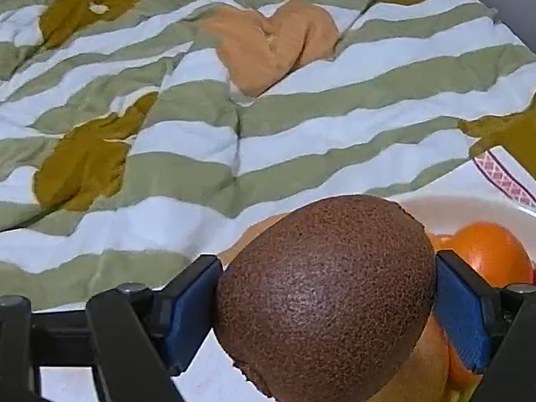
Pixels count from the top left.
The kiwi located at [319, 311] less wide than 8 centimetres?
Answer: Yes
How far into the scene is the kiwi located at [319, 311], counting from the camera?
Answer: 0.124 metres
